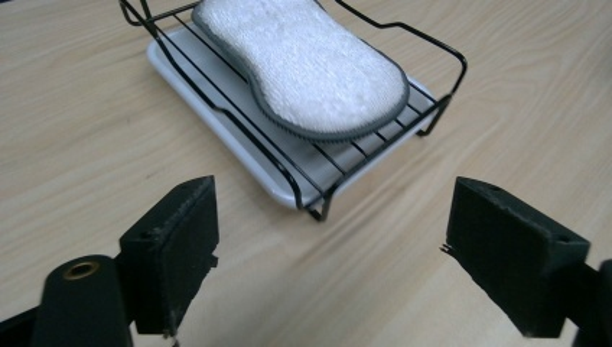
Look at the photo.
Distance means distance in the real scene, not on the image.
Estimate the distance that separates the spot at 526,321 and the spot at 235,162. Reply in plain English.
Somewhere around 17.5cm.

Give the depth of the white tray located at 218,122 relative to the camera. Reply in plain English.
Close to 19.9cm.

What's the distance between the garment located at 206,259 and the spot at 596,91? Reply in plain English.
This photo doesn't show any garment.

